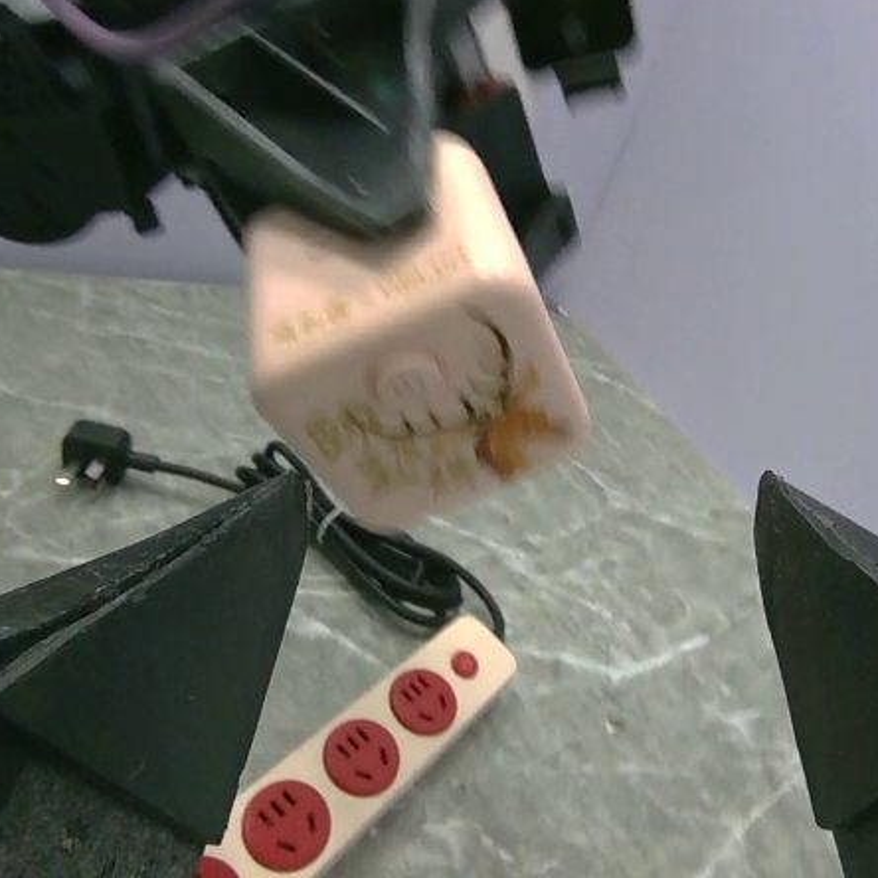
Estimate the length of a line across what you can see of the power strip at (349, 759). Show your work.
Real span ~ 4.7 cm
Edges: (321, 731), (392, 802)
Span in pixels = sqrt((392 - 321)**2 + (802 - 731)**2) = 100 px
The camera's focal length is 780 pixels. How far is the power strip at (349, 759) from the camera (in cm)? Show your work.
Depth = focal length * real span / span in pixels = 780 * 4.7 / 100 = 36.7 cm
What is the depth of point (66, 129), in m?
0.253
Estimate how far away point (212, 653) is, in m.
0.111
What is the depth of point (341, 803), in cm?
34.2
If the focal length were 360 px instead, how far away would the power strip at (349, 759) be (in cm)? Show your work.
Depth = focal length * real span / span in pixels = 360 * 4.7 / 100 = 16.9 cm
